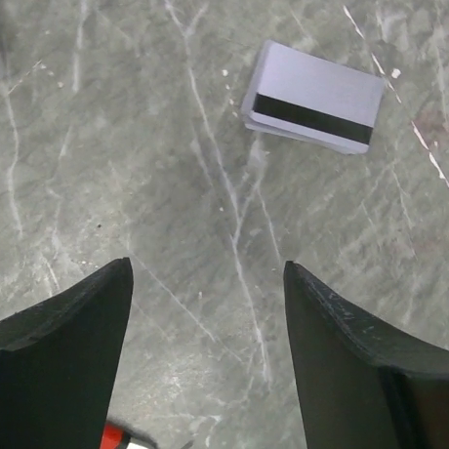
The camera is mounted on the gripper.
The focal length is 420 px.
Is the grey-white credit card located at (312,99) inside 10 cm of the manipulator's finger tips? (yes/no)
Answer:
no
